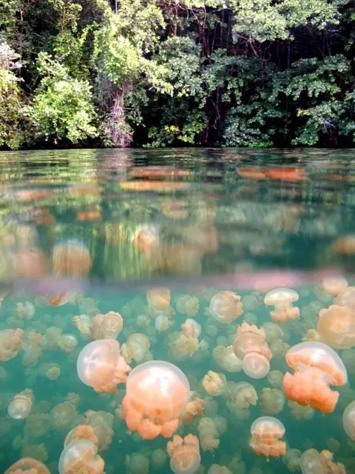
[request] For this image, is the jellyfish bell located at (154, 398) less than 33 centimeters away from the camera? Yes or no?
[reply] No
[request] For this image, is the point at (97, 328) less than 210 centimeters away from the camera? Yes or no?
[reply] Yes
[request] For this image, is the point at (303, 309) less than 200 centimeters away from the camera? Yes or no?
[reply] Yes
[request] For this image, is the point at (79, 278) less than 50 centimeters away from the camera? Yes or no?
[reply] No
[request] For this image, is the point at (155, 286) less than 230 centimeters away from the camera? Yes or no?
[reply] Yes
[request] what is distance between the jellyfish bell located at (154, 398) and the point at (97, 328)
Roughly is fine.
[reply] About 0.19 meters, straight-line.
